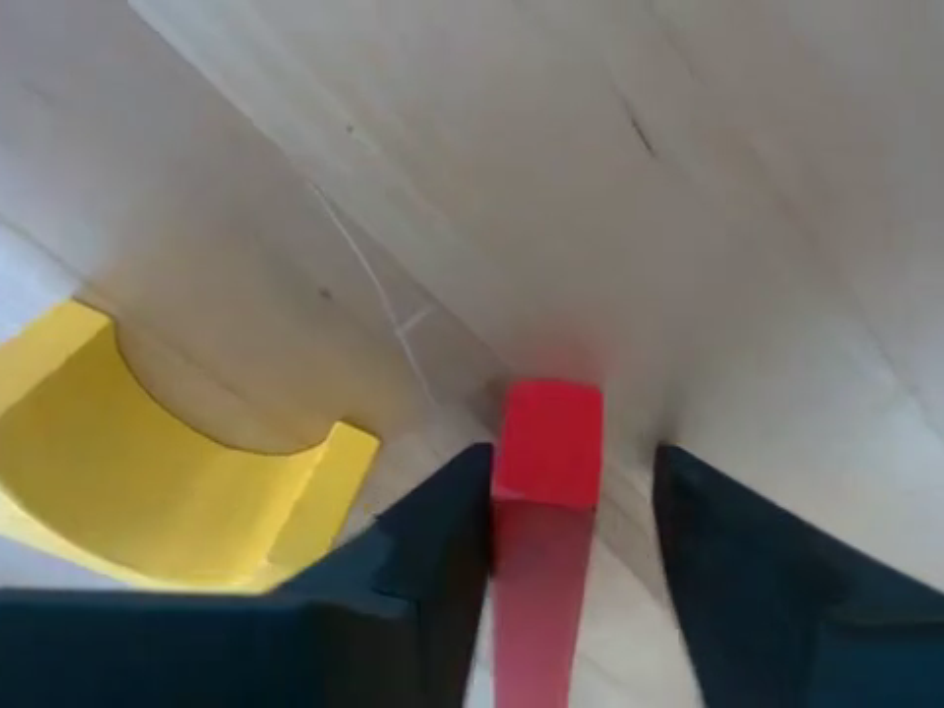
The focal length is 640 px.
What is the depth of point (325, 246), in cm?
9.7
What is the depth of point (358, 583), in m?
0.06
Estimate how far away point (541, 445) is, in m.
0.09
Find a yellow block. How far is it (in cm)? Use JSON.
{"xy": [79, 472], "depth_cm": 10.2}
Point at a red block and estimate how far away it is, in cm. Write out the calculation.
Location: (547, 469)
Endpoints: (495, 541), (589, 549)
Size in pixels = √((589 - 495)² + (549 - 541)²) = 94 px
Actual size ≈ 1.3 cm
Depth = focal length × actual size / size in pixels = 640 × 1.3 / 94 = 8.9 cm
